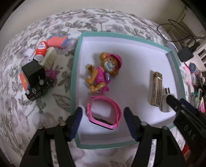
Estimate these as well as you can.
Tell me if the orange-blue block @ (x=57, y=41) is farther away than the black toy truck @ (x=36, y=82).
Yes.
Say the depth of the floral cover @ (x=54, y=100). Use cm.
13.8
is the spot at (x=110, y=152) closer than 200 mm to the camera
Yes.
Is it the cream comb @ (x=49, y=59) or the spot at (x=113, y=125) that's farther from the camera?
cream comb @ (x=49, y=59)
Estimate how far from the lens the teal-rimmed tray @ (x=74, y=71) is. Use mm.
128
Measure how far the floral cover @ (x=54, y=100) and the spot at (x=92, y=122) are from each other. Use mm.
91
